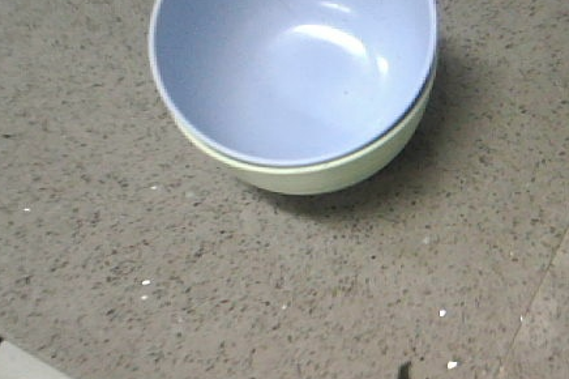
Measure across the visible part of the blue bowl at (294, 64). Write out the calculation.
Real size ≈ 12.5 cm
Edge pixels: (155, 83), (432, 83)
Size in pixels = 432 - 155 = 277 px
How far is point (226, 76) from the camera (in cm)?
33.1
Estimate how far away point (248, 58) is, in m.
0.34
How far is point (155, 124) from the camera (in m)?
0.38
